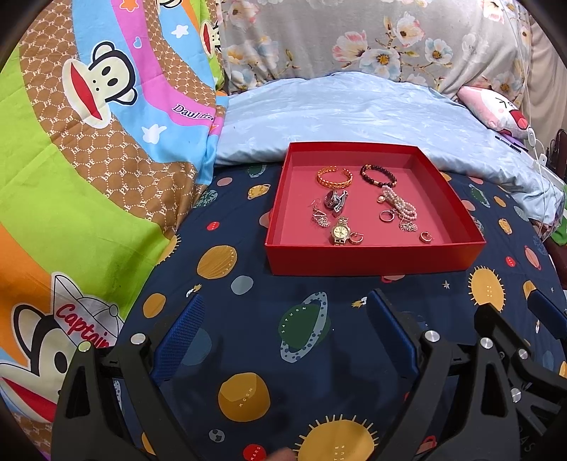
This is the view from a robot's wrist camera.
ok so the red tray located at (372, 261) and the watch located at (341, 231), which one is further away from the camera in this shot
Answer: the watch
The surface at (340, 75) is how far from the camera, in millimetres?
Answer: 857 millimetres
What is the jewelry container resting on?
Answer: It rests on a dark blue cloth printed with planets and suns.
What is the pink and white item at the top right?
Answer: A pink and white pouch or small cushion
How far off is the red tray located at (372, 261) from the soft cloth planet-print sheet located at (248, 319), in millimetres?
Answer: 131 millimetres
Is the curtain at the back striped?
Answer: No, the curtain at the back has a floral pattern.
